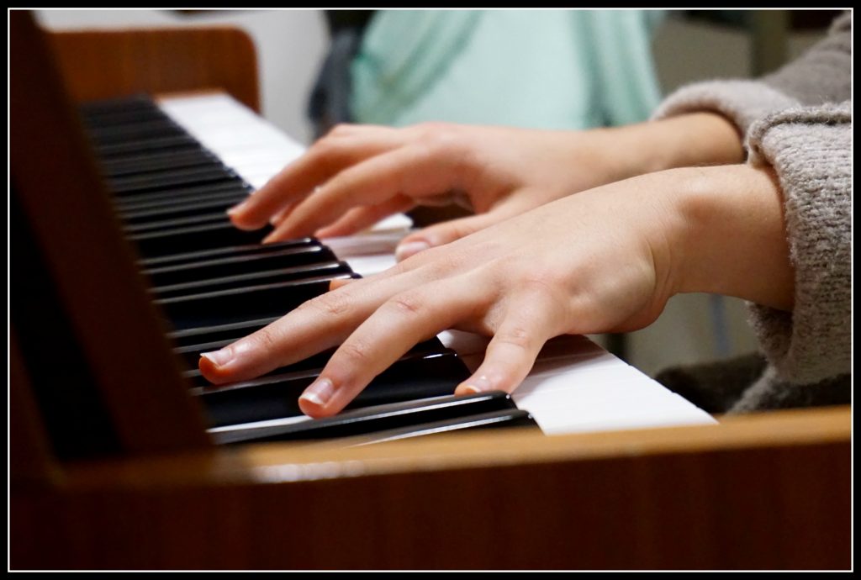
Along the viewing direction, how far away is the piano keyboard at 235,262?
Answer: 67.6 centimeters.
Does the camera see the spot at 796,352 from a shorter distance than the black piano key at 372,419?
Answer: Nope.
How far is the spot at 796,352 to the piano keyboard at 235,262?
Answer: 26.4 centimeters.
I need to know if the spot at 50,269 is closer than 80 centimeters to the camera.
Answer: Yep.
